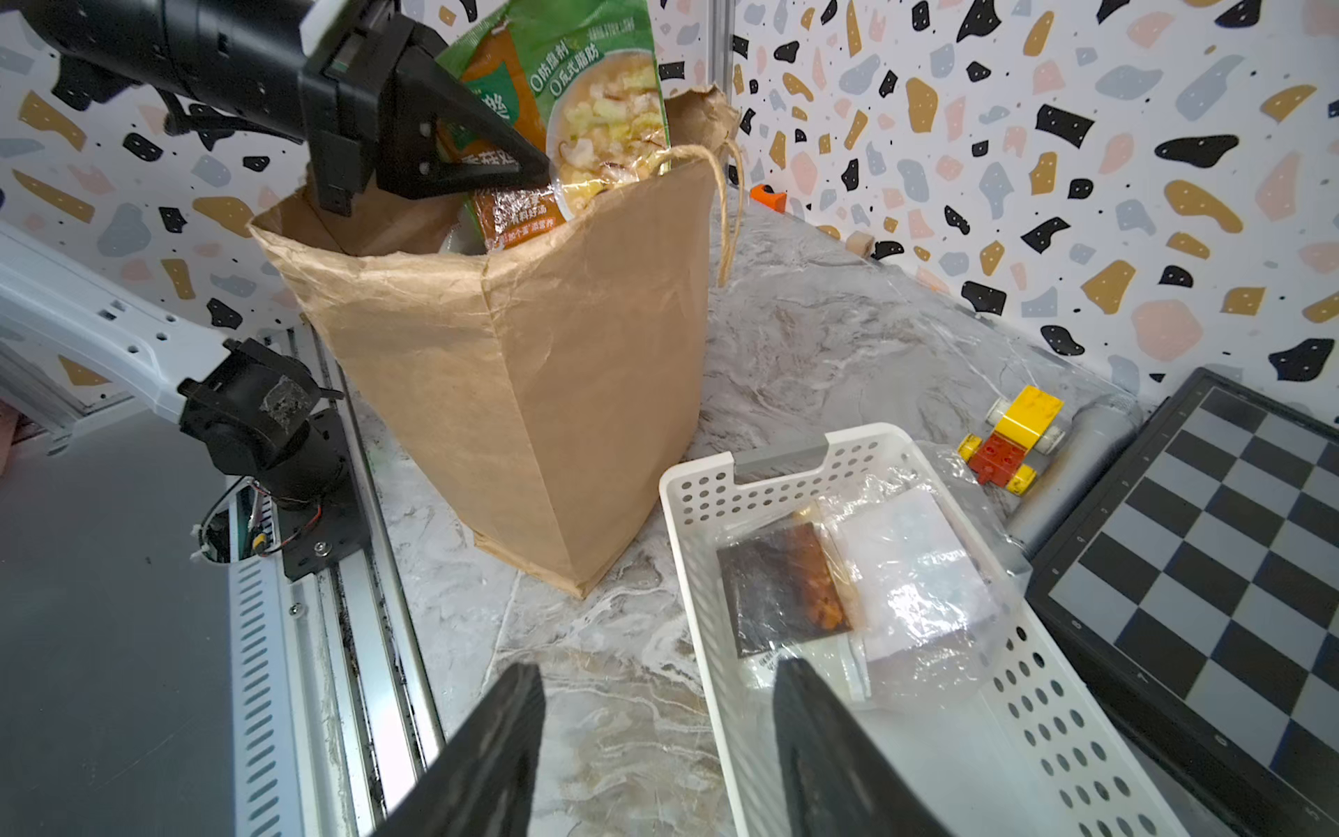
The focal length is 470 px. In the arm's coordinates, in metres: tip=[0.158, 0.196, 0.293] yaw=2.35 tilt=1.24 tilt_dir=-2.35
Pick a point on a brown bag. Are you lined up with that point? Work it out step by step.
Brown bag: at (523, 358)
Spot straight below the gripper: below the image
Gap right in the image: about -0.074 m
Gap up in the image: about 0.156 m
Image right, in the arm's axes = (cos(yaw), sin(yaw)) = (cos(2.35), sin(2.35)) = (-0.703, 0.711)
Image up, in the arm's axes = (-sin(yaw), cos(yaw)) = (-0.711, -0.703)
Move = gap right * image right + gap up * image up = -0.074 * (-0.703, 0.711) + 0.156 * (-0.711, -0.703) = (-0.059, -0.162) m
Target = tip + move = (0.158, 0.196) + (-0.059, -0.162) = (0.099, 0.034) m
Length of the move = sqrt((-0.059)^2 + (-0.162)^2) = 0.172 m
Lined up (within 0.02 m)? 0.172 >= 0.02, so no
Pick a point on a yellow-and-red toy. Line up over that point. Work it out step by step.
Yellow-and-red toy: at (1025, 431)
Spot straight below the gripper: below the image
Gap right in the image: about 0.306 m
Gap up in the image: about 0.249 m
Image right, in the arm's axes = (cos(yaw), sin(yaw)) = (cos(2.35), sin(2.35)) = (-0.703, 0.711)
Image up, in the arm's axes = (-sin(yaw), cos(yaw)) = (-0.711, -0.703)
Move = gap right * image right + gap up * image up = 0.306 * (-0.703, 0.711) + 0.249 * (-0.711, -0.703) = (-0.392, 0.043) m
Target = tip + move = (0.158, 0.196) + (-0.392, 0.043) = (-0.234, 0.239) m
Length of the move = sqrt((-0.392)^2 + 0.043^2) = 0.394 m
Lined up already (within 0.02 m)? 0.394 >= 0.02, so no
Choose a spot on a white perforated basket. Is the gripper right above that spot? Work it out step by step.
White perforated basket: at (1020, 762)
Spot straight below the gripper: below the image
Gap right in the image: about 0.220 m
Gap up in the image: about 0.035 m
Image right, in the arm's axes = (cos(yaw), sin(yaw)) = (cos(2.35), sin(2.35)) = (-0.703, 0.711)
Image up, in the arm's axes = (-sin(yaw), cos(yaw)) = (-0.711, -0.703)
Move = gap right * image right + gap up * image up = 0.220 * (-0.703, 0.711) + 0.035 * (-0.711, -0.703) = (-0.180, 0.132) m
Target = tip + move = (0.158, 0.196) + (-0.180, 0.132) = (-0.022, 0.328) m
Length of the move = sqrt((-0.180)^2 + 0.132^2) = 0.223 m
Lined up (within 0.02 m)? 0.223 >= 0.02, so no
